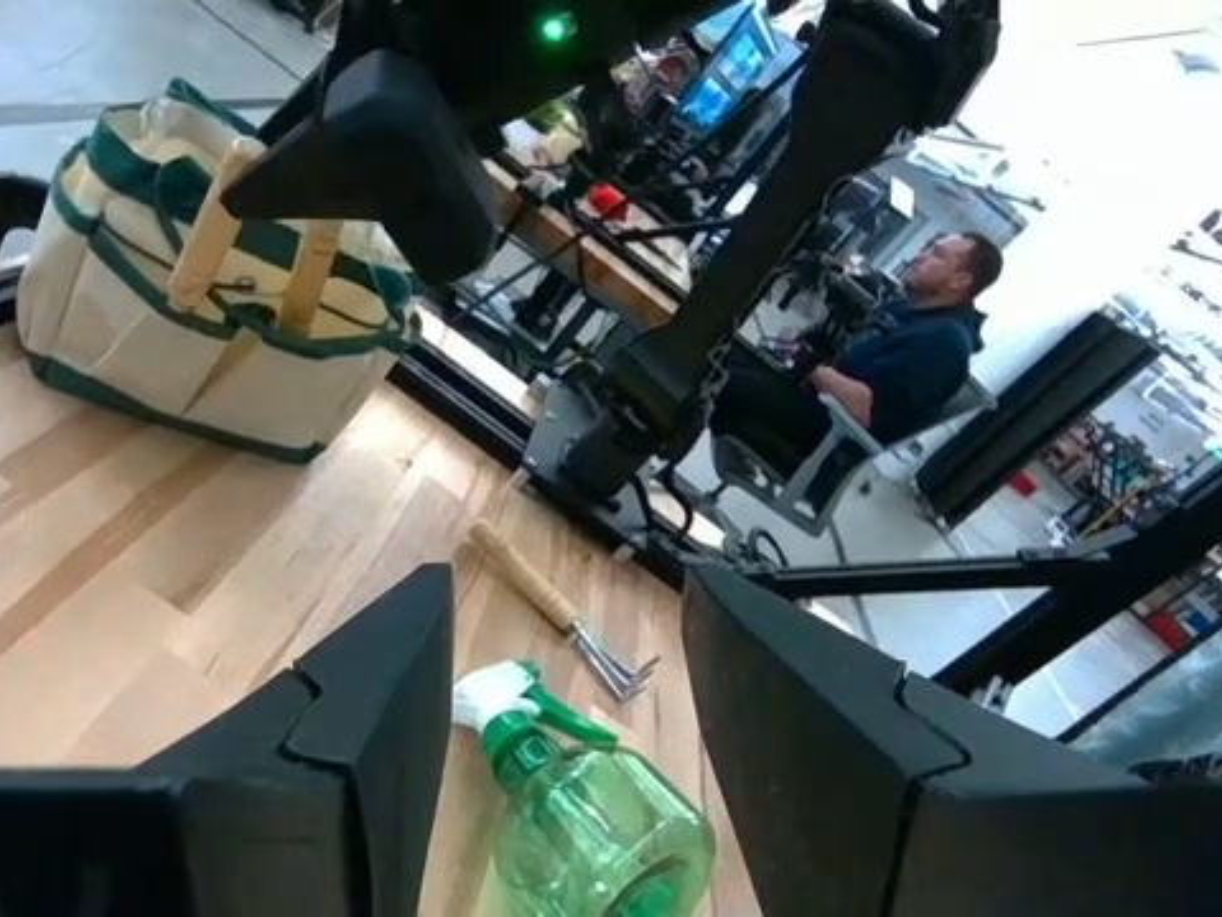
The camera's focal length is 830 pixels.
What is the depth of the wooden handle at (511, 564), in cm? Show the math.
True span ≈ 9.7 cm
Edges: (472, 525), (573, 626)
Apparent span = √((573 − 472)² + (626 − 525)²) = 143 px
Distance = focal length × true span / apparent span = 830 × 9.7 / 143 = 56.3 cm
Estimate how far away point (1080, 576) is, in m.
0.645
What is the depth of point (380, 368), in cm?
47.2
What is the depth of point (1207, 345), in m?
4.564
